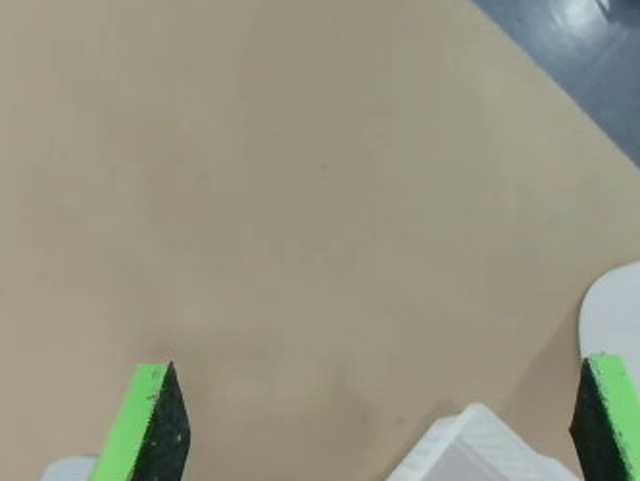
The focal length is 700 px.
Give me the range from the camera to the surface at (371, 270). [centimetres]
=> 50.8
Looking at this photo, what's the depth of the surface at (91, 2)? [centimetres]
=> 51.1
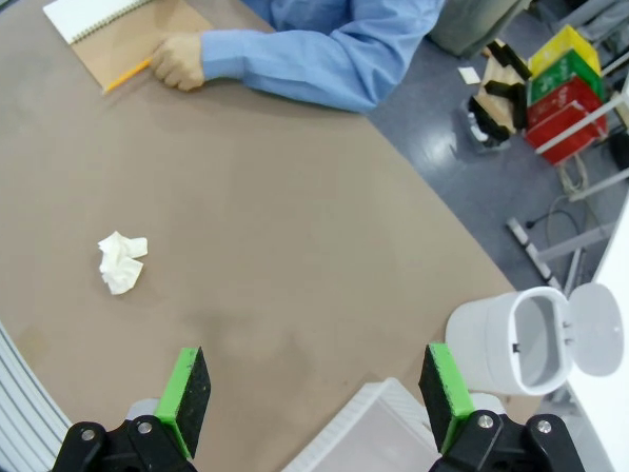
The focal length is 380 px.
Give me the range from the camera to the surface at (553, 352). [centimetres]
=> 44.2
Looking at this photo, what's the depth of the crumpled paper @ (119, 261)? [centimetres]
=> 40.2
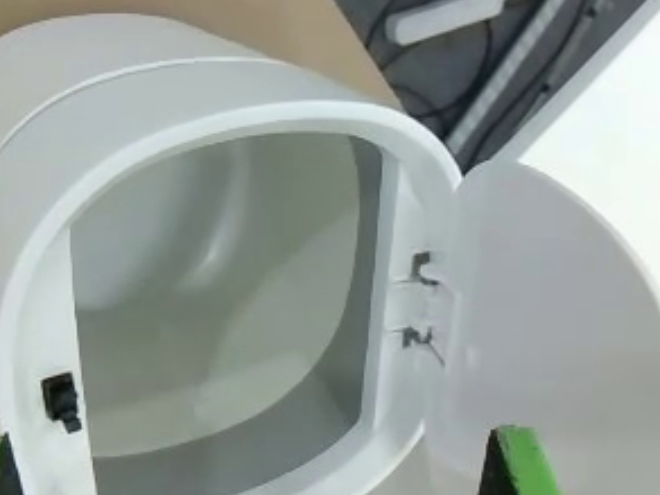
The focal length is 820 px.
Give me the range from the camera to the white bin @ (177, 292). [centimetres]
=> 33.2
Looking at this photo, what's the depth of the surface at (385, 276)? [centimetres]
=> 23.4
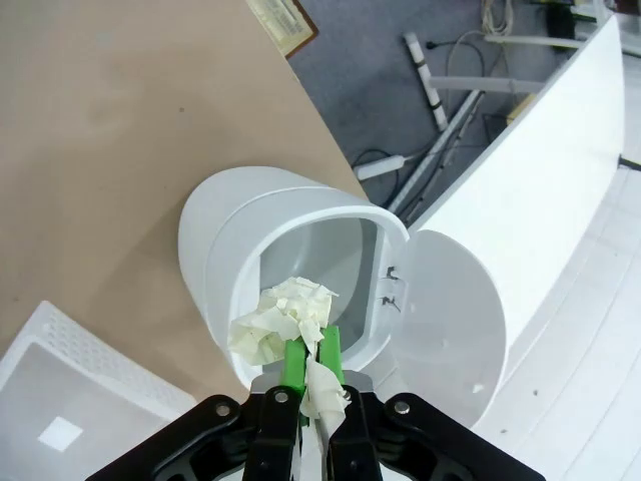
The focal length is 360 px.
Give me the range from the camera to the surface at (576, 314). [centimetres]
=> 114.7
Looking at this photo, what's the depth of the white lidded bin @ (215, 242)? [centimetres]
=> 20.8
